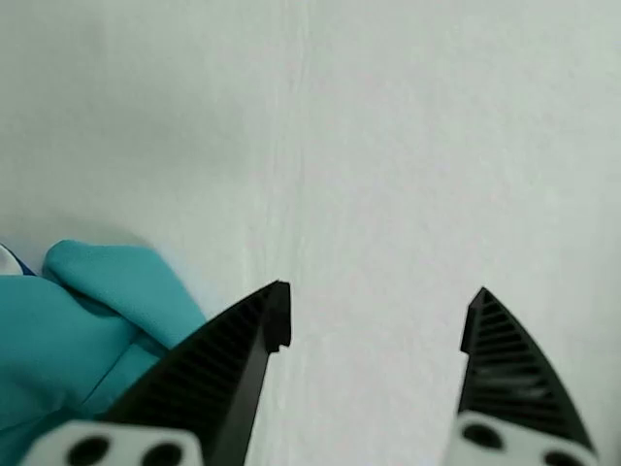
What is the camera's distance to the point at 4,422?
170mm

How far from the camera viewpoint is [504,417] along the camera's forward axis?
7.9 centimetres

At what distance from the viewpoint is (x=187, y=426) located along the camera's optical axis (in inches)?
3.14

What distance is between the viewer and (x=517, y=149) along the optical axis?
23.1 cm

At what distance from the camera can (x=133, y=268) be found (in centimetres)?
22.3

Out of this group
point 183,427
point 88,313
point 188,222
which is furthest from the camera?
point 188,222

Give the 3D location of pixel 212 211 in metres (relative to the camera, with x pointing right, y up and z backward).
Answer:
(-0.054, 0.011, -0.242)

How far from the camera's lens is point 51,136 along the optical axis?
0.245 m

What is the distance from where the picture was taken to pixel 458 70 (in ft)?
0.756

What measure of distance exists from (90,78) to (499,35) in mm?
220

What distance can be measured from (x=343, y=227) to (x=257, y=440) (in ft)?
0.429

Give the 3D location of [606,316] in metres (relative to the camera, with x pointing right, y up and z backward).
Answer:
(0.158, -0.046, -0.234)

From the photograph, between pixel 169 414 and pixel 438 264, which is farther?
pixel 438 264

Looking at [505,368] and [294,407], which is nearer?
[505,368]

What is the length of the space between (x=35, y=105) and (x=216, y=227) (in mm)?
122

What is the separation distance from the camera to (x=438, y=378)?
0.794 feet

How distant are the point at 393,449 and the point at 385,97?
194 millimetres
